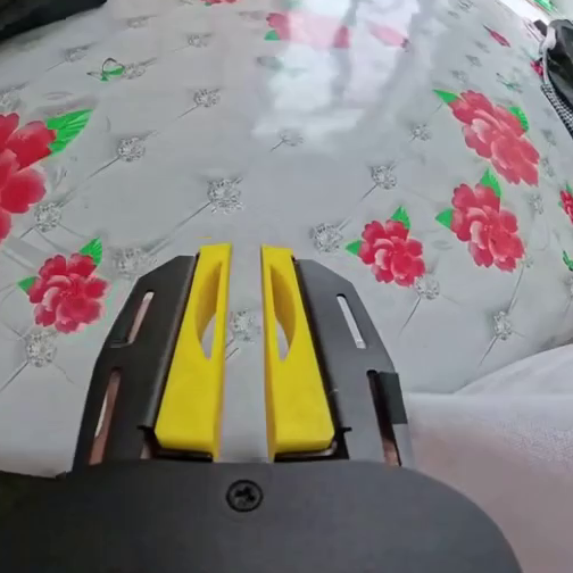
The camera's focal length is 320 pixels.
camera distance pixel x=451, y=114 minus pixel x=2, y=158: 16cm
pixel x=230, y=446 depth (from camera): 24cm
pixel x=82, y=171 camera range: 27cm
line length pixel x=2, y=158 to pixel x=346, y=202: 39cm
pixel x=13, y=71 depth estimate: 27cm
